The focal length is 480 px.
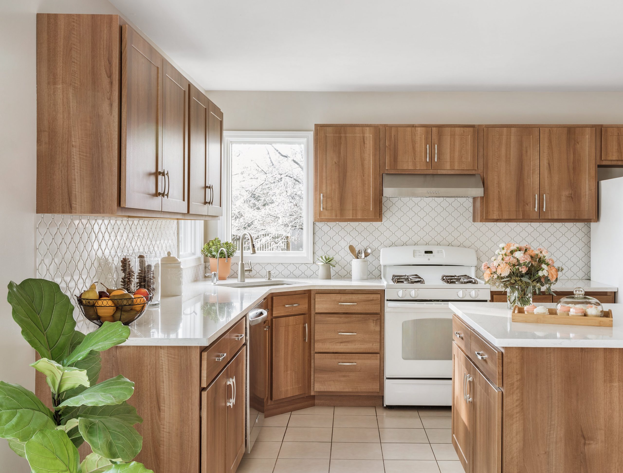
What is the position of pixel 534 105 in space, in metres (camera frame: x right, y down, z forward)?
(2.01, -1.19, 4.30)

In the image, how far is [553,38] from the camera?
303 cm

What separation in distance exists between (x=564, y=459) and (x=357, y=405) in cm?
204

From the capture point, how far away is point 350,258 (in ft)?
14.3

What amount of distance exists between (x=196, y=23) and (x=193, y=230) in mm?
1838

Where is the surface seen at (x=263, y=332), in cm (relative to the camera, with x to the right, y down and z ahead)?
(-32, 64, 317)

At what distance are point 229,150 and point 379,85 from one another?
1.45 metres

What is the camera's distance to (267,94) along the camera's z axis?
4.32 metres

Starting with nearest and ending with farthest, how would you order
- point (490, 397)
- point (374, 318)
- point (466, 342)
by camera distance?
point (490, 397)
point (466, 342)
point (374, 318)

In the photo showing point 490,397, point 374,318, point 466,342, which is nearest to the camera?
point 490,397

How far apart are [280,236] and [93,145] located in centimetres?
266

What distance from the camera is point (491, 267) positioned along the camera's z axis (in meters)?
2.51

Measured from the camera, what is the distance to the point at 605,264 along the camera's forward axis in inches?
158

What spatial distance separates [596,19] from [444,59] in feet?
3.16

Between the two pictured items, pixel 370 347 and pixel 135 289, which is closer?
pixel 135 289

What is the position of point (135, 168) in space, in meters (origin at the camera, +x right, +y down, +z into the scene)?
(-0.73, -0.28, 1.98)

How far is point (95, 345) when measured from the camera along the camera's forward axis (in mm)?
1266

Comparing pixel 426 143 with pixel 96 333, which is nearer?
pixel 96 333

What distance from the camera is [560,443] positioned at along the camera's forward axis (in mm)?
1963

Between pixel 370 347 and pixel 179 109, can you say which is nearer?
pixel 179 109

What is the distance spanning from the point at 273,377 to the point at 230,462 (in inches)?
45.7

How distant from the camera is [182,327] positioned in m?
2.12

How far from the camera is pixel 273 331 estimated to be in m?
3.58
